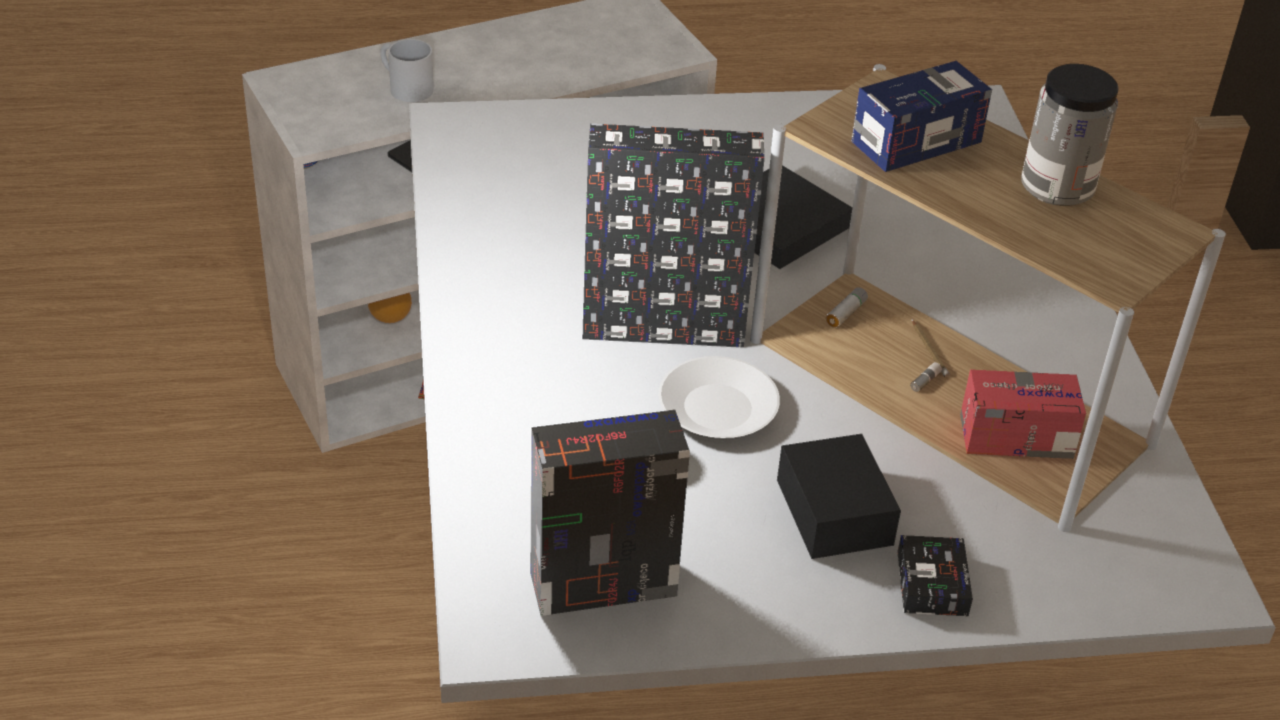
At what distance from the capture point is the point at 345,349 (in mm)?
3385

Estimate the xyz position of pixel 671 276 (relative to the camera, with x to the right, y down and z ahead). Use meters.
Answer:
(0.038, -0.102, 2.195)

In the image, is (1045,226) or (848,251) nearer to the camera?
(1045,226)

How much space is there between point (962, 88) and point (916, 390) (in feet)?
1.285

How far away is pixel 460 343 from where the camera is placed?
2249mm

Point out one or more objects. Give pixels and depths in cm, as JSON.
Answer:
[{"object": "battery", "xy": [846, 307], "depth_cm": 229.6}, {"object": "pencil", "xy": [930, 348], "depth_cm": 226.1}]

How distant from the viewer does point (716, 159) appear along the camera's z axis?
81.90 inches

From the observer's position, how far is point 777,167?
2097mm

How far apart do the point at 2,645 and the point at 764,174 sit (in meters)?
1.556

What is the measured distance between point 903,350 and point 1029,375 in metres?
0.192

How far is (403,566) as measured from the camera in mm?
3224

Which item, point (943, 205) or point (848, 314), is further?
point (848, 314)

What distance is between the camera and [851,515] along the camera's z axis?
1.974 m

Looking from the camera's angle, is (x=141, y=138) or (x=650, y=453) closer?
(x=650, y=453)

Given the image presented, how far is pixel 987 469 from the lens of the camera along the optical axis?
6.928ft

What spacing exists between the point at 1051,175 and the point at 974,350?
1.226ft

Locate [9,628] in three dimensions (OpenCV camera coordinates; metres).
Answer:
(-1.078, 0.459, 3.077)

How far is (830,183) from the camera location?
2546 millimetres
